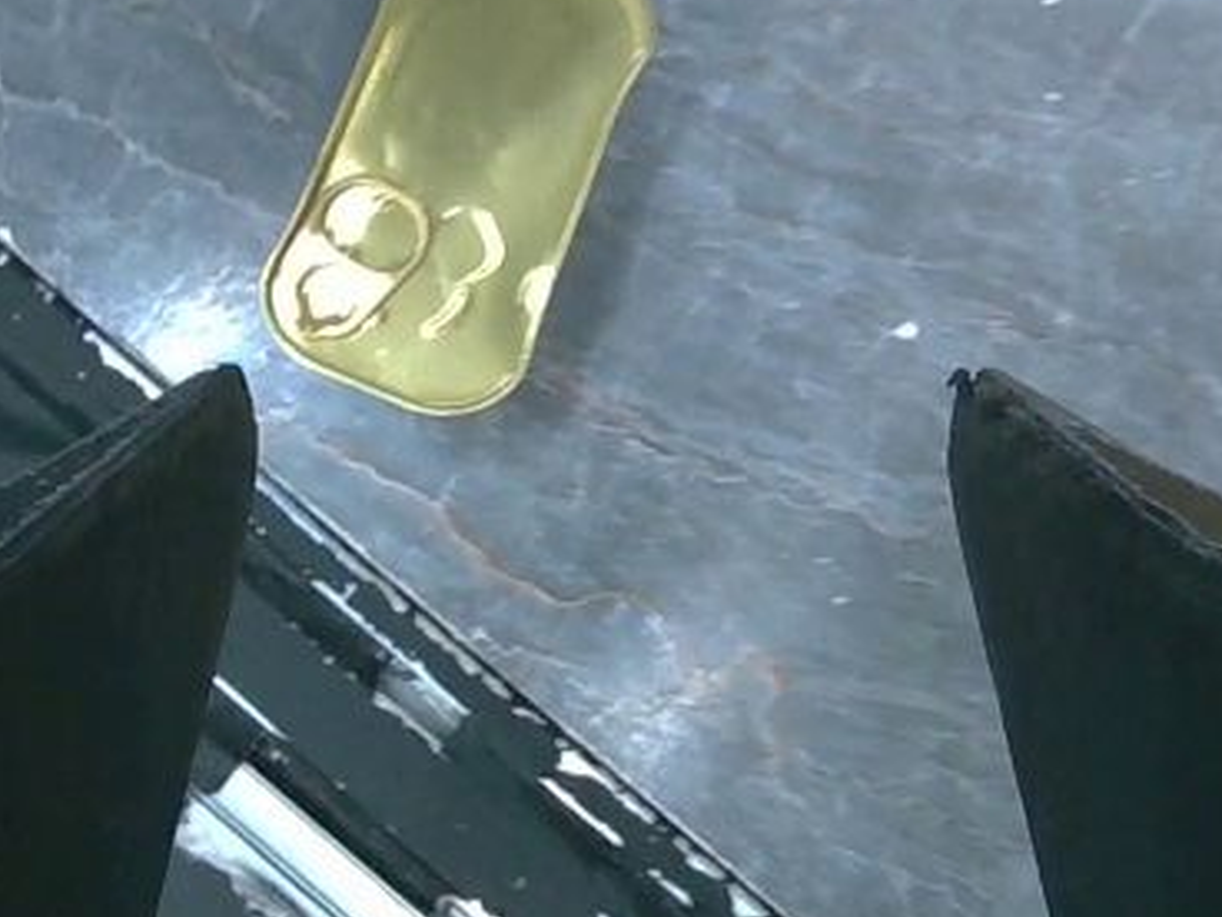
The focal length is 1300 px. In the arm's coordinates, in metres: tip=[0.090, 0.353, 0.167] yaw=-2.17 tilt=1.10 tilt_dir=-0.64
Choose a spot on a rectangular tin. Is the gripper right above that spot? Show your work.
Rectangular tin: pixel (420, 257)
Spot straight below the gripper: (544, 484)
Gap right in the picture ~ -0.027 m
Gap up in the picture ~ 0.042 m
Picture right, in the arm's axes = (cos(yaw), sin(yaw)) = (cos(-2.17), sin(-2.17)) = (-0.564, -0.826)
Picture up, in the arm's axes = (-sin(yaw), cos(yaw)) = (0.826, -0.564)
Move = gap right * picture right + gap up * picture up = -0.027 * (-0.564, -0.826) + 0.042 * (0.826, -0.564) = (0.050, -0.001) m
Goal = tip + move = (0.090, 0.353) + (0.050, -0.001) = (0.140, 0.352) m
Length of the move = sqrt(0.050**2 + (-0.001)**2) = 0.050 m
Lined up (within 0.02 m)? 0.050 >= 0.02, so no
